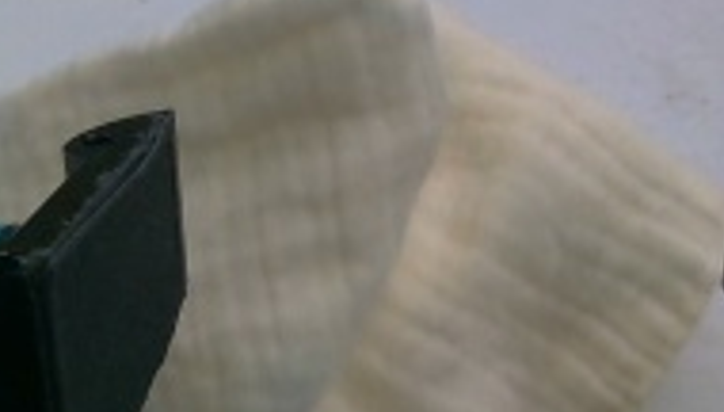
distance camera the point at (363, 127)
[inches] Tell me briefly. The point at (363, 127) sits about 5.5 in away.
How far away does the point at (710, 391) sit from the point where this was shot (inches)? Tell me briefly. 7.6 in from the camera.
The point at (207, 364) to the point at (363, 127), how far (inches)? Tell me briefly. 1.9 in
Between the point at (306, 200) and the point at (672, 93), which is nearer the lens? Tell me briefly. That would be the point at (306, 200).
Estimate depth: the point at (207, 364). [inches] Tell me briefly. I'd say 5.6 in.
